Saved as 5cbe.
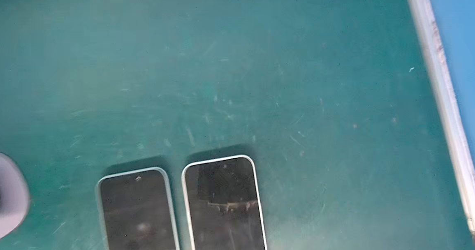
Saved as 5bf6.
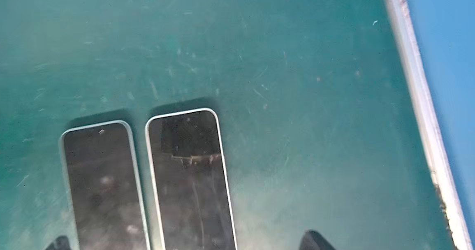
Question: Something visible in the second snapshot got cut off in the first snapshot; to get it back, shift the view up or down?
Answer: down

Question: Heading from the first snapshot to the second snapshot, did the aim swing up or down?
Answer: down

